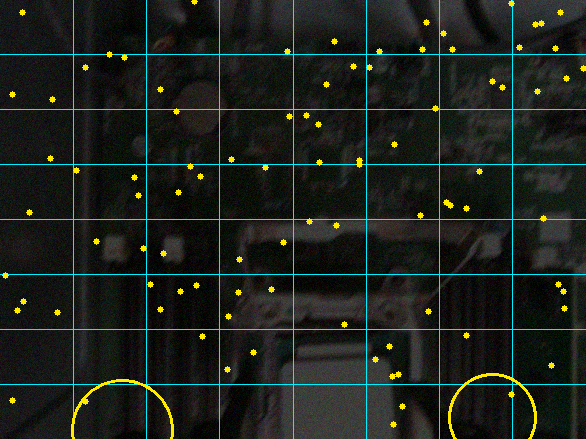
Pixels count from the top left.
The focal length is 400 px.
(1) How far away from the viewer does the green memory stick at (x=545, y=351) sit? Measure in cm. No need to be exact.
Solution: ~14 centimetres.
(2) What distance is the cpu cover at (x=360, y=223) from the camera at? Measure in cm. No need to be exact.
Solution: ~16 centimetres.
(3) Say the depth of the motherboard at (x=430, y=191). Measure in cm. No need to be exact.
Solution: ~16 centimetres.
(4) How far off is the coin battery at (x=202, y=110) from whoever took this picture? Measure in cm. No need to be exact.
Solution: ~15 centimetres.
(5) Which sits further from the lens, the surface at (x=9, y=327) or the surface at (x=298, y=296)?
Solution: The surface at (x=298, y=296).
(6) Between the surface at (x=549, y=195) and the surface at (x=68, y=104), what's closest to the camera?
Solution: The surface at (x=68, y=104).
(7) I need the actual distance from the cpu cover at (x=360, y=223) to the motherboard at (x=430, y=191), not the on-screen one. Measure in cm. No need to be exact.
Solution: ~3 centimetres.
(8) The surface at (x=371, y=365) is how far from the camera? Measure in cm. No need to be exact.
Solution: ~15 centimetres.
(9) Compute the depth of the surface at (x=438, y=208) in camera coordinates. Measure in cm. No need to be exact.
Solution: ~16 centimetres.
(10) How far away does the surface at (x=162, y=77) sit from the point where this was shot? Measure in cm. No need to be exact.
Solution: ~16 centimetres.
